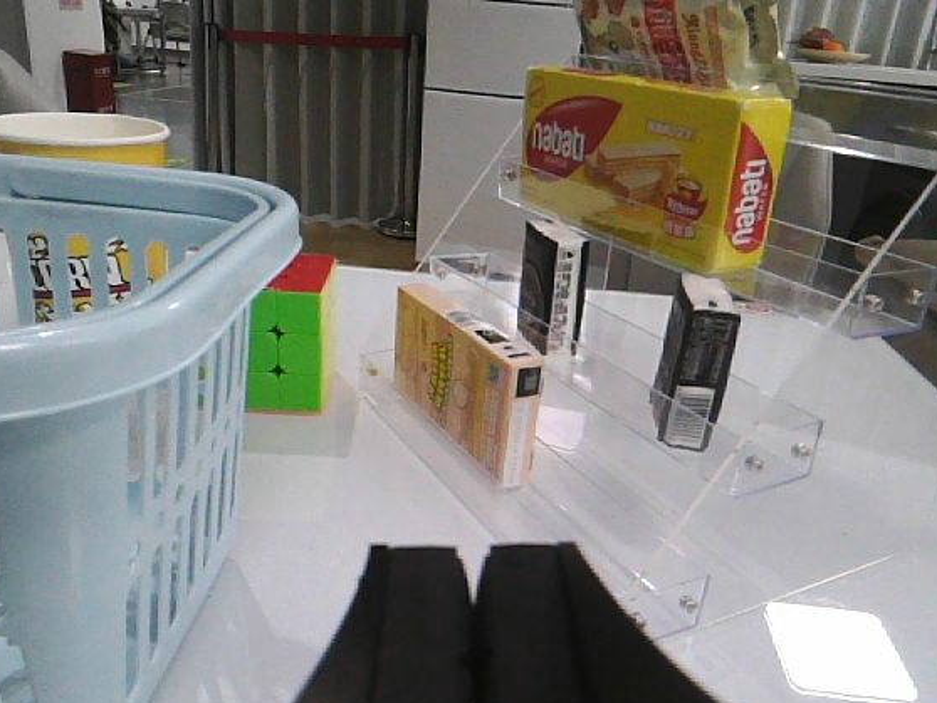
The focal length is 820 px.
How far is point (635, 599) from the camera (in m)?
0.422
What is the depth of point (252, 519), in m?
0.464
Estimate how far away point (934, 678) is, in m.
0.386
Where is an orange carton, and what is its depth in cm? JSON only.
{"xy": [667, 166], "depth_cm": 46.5}
